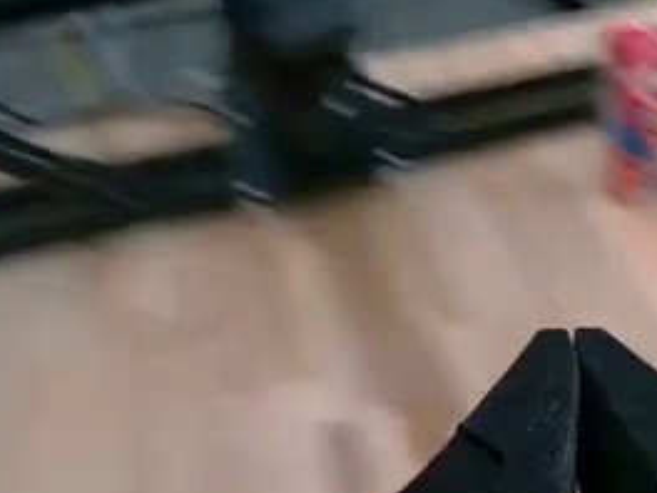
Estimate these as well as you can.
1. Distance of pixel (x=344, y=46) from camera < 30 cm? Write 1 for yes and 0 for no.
0
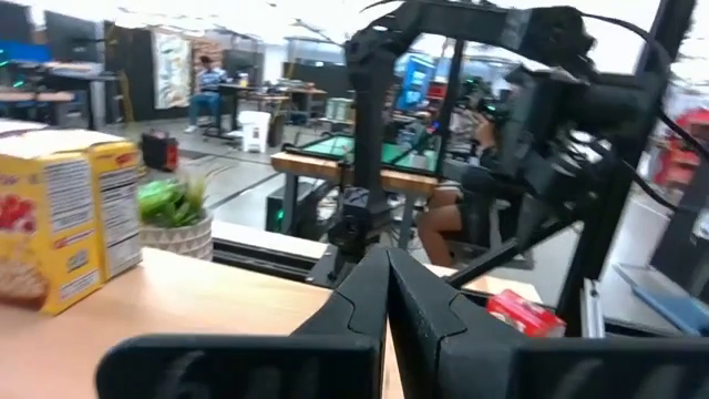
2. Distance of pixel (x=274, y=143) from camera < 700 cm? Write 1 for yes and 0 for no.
1
